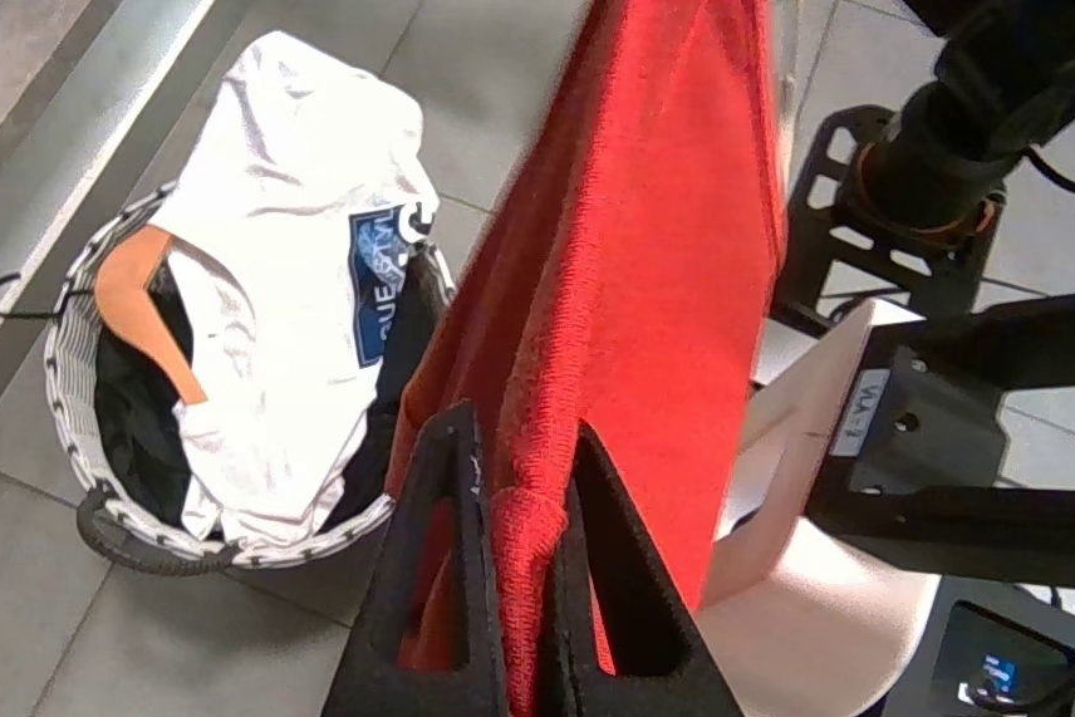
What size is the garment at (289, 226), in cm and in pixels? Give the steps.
Actual size ≈ 42.9 cm
Edge pixels: (193, 532), (341, 62)
Size in the image = √((341 - 193)² + (532 - 62)²) = 493 px
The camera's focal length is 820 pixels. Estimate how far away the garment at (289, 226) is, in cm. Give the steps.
Distance from the camera = focal length · actual size / size in the image = 820 · 42.9 / 493 = 71.4 cm
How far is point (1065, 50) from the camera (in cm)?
44.3
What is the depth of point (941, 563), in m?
0.283
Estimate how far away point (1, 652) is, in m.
0.975
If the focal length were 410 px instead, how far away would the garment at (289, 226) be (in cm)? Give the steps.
Distance from the camera = focal length · actual size / size in the image = 410 · 42.9 / 493 = 35.7 cm
